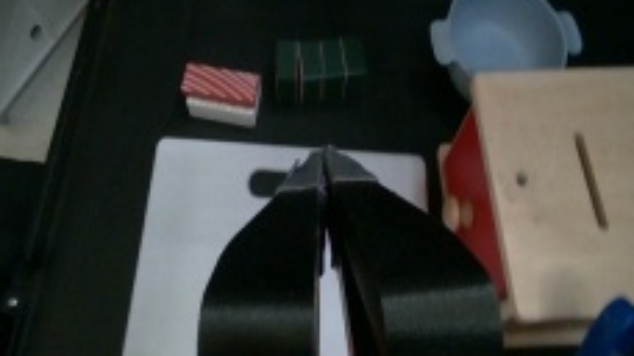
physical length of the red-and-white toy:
78 mm
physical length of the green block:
93 mm
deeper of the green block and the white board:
The green block
